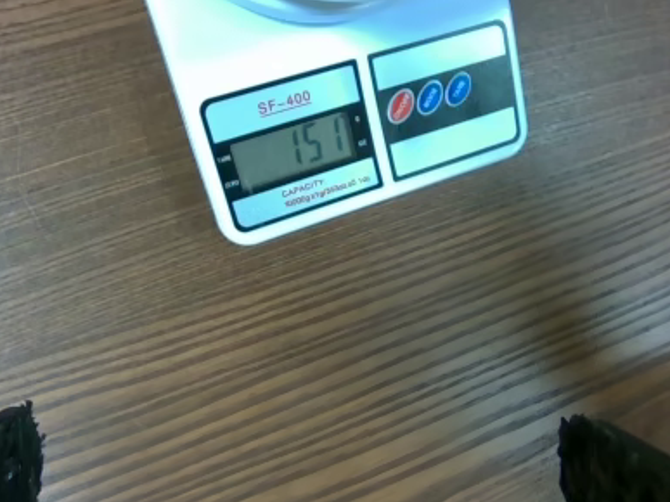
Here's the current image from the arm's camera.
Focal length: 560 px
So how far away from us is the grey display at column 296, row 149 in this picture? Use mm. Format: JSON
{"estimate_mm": 233}
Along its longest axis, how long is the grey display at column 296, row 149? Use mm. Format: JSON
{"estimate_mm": 50}
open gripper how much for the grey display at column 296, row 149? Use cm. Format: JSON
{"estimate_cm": 2.0}
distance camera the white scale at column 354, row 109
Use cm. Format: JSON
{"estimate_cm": 23.7}
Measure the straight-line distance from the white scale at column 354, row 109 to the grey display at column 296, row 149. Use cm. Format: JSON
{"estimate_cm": 3.0}
